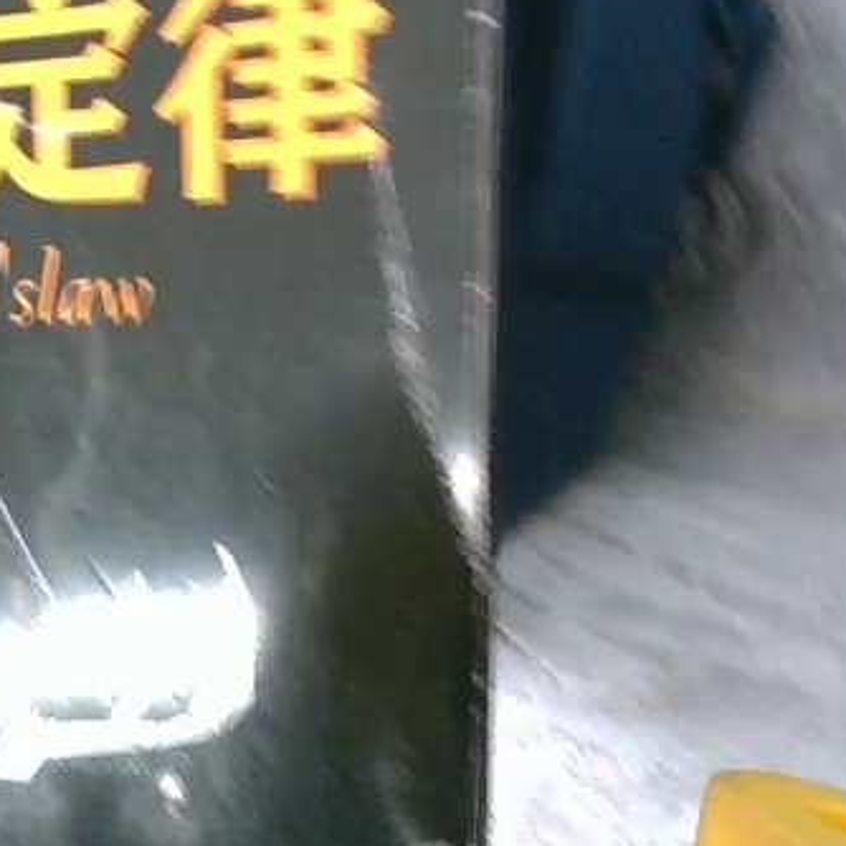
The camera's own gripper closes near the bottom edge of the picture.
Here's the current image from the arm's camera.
### How far should the fingers shift up or down, in the wrist frame, to be in line with the black book at x=18, y=206, in centimetres?
4.9 centimetres up

### How far does the arm still need to advance before the fingertips are even with the black book at x=18, y=206, in centimetres?
4.4 centimetres

### In the wrist camera image, does the gripper need to move up or down to point straight at the backpack at x=637, y=16?
up

